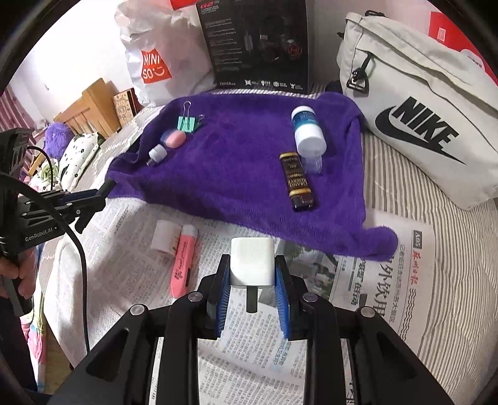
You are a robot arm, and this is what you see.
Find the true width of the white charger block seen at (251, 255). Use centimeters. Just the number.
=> 2.5
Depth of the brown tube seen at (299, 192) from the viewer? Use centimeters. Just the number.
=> 19.1
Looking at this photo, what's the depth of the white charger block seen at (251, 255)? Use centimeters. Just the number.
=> 10.8
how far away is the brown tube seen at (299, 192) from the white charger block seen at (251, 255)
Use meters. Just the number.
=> 0.106
